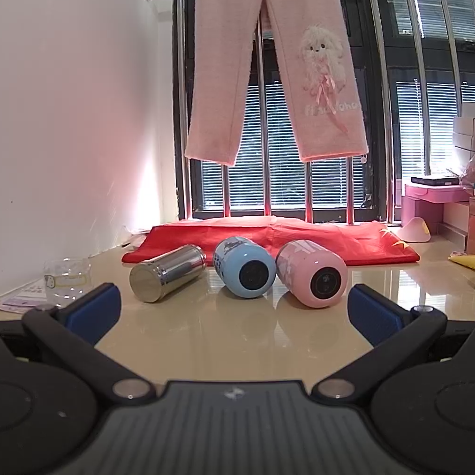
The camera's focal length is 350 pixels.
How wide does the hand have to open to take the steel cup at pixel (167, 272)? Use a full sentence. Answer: The physical width of the steel cup at pixel (167, 272) comes out to 5.9cm.
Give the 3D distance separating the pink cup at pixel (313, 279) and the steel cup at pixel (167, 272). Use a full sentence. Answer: As the crow flies, the pink cup at pixel (313, 279) to the steel cup at pixel (167, 272) is 21.9cm.
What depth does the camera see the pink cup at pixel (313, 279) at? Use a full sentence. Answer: The pink cup at pixel (313, 279) appears at a camera distance of 44.9cm.
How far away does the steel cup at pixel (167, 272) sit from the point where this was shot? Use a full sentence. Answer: The camera is separated from the steel cup at pixel (167, 272) by 51.7cm.
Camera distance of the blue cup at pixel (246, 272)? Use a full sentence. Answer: Relative to the camera, the blue cup at pixel (246, 272) sits at a depth of 50.7cm.
